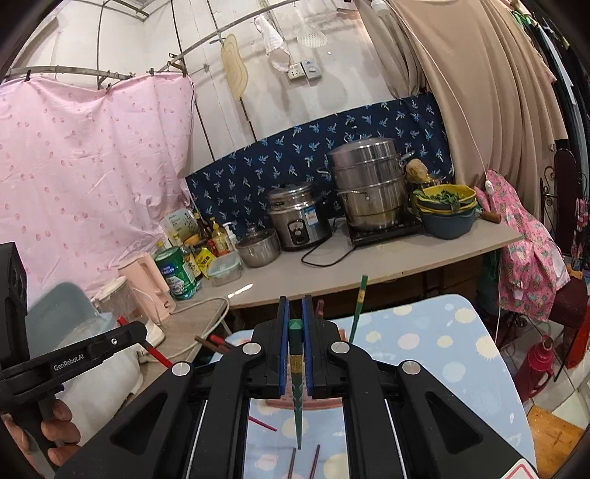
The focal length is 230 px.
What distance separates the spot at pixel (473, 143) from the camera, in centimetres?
76.0 centimetres

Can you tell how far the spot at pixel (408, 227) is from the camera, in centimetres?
77.2 centimetres

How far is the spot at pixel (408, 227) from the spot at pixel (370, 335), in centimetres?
47.2 centimetres

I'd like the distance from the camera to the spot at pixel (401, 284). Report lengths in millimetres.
750 millimetres

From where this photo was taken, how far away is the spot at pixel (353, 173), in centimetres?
73.2 centimetres

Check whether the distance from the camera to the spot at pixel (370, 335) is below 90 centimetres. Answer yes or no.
Yes

